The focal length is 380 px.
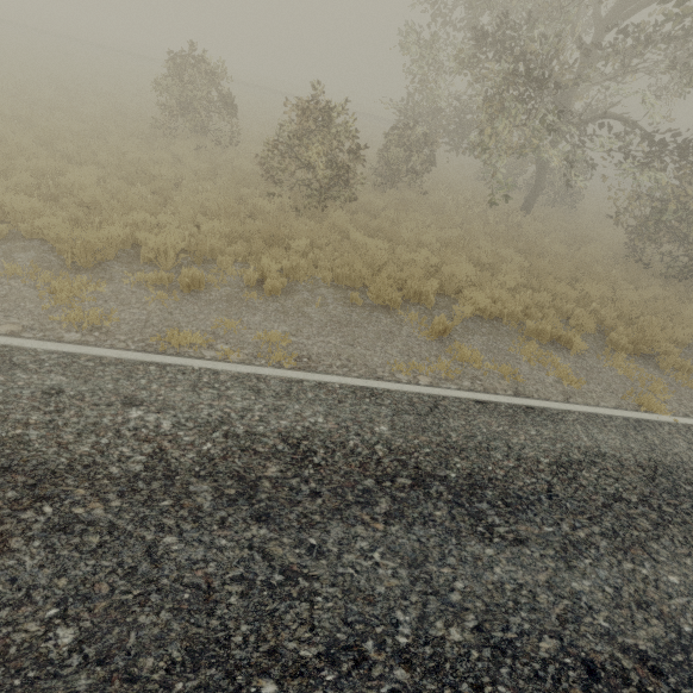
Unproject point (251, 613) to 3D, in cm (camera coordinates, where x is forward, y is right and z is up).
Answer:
(283, -72, -203)

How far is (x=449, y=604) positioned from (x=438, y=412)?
249 cm

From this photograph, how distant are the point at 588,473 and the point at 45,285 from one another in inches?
328

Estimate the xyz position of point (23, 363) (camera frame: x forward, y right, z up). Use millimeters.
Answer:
(4310, -3766, -203)

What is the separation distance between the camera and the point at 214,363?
511 cm

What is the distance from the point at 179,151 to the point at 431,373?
11.5m

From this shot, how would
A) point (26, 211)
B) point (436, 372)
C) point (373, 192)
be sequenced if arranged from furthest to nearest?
point (373, 192), point (26, 211), point (436, 372)

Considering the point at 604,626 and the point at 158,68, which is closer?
the point at 604,626

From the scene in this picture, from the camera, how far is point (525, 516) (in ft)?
13.7

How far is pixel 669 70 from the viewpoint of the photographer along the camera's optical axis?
11.0 metres

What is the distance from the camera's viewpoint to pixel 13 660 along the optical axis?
2.31 metres

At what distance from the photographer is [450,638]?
302 cm

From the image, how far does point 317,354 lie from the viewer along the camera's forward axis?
6.08 metres

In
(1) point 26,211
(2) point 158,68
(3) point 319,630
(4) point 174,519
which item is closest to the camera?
(3) point 319,630

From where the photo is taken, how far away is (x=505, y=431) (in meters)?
5.33

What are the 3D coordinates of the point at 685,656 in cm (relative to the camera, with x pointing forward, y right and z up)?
(336, 294, -270)

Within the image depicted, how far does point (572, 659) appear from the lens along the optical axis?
3.12m

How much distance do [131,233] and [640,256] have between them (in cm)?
1748

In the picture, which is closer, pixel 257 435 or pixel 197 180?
pixel 257 435

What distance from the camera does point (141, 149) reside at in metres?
12.1

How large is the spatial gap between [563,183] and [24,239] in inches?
880

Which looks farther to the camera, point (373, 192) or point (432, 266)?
point (373, 192)

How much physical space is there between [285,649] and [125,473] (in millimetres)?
2070
